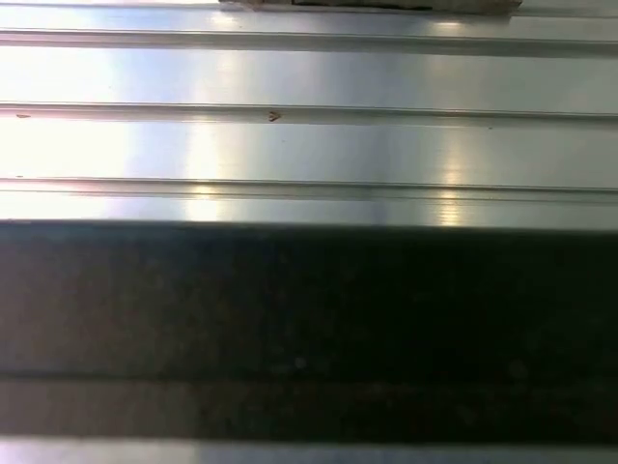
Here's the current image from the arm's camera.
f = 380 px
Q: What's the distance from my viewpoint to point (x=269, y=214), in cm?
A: about 20.0 cm
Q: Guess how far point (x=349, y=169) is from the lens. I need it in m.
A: about 0.202 m
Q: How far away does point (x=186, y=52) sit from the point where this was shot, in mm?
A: about 204 mm
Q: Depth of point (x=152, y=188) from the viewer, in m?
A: about 0.201 m
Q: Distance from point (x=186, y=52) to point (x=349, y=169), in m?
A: about 0.107 m
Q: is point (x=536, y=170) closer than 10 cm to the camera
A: nope
